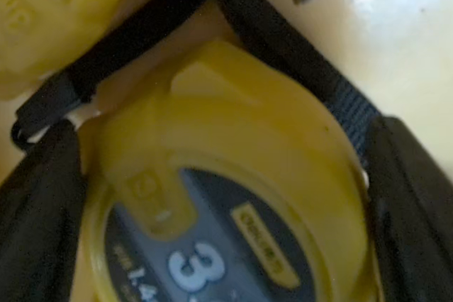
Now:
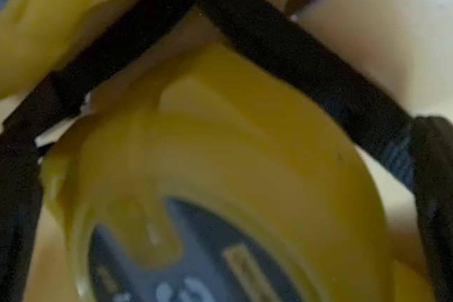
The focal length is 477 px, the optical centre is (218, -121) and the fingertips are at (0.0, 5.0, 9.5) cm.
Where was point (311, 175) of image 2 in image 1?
[306, 141]
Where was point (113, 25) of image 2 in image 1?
[133, 15]
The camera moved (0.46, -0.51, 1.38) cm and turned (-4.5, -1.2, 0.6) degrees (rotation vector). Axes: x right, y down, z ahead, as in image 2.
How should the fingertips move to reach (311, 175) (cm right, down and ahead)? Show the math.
Match in image 1: (306, 141)
Lens distortion: small
Corrected for the turn = (306, 141) rotated by (4.5, 1.2, -0.6) degrees = (315, 94)
Parallax in y = 94 - 175 = -81 px
Pixels from centre = 94 - (-121) = 215 px
Depth = (focal length * move down - pixels from centre * move ahead) / parallax = (477 * (-0.51) - 215 * 1.38) / (-81) = (-243.27 - 296.7) / (-81) = -539.97 / (-81) = 6.7 cm
Right of the camera ≈ 1.3 cm
Down from the camera ≈ 3.9 cm
Offset = (right, down, depth) - fingertips = (1.3, 3.9, 6.7) - (0.0, 5.0, 9.5) = (1.3, -1.1, -2.8) cm
Between the fingers? no
